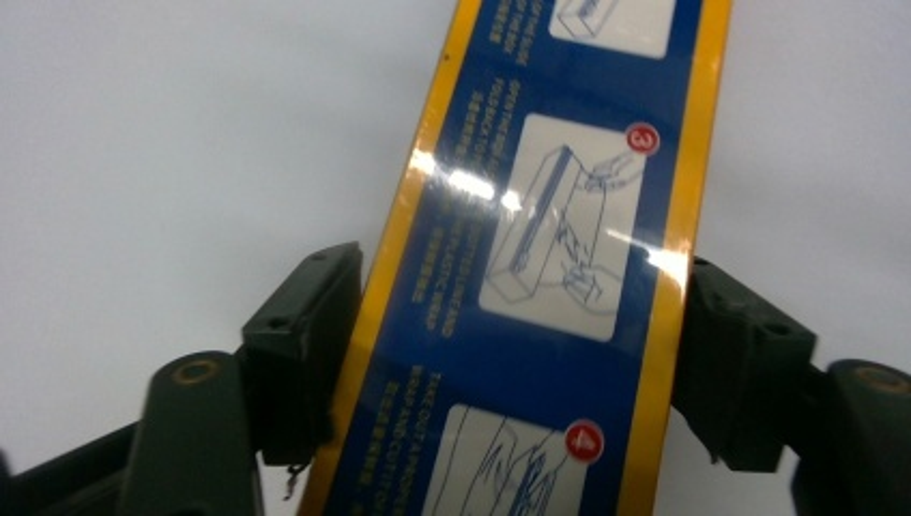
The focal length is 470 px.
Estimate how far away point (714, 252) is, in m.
0.136
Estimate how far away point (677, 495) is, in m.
0.121
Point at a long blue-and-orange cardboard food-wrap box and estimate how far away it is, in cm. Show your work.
Position in the image: (501, 405)
Endpoints: (384, 236), (686, 283)
Apparent size = √((686 − 384)² + (283 − 236)²) = 306 px
Real size ≈ 5.2 cm
Distance = focal length × real size ÷ apparent size = 470 × 5.2 ÷ 306 = 8.0 cm
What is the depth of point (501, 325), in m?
0.077
